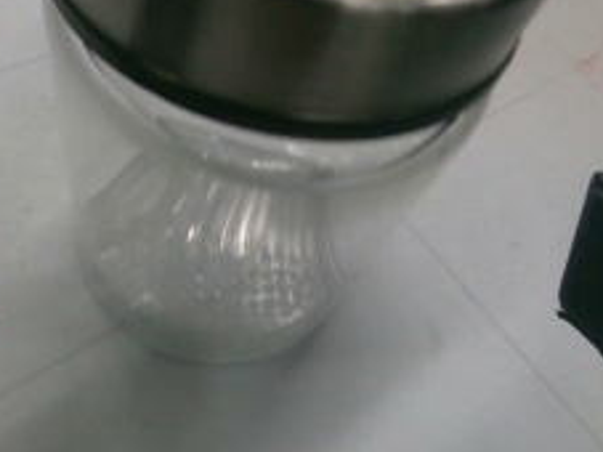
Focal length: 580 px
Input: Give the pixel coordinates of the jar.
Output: (235, 240)
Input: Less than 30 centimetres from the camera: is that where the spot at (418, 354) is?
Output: Yes.
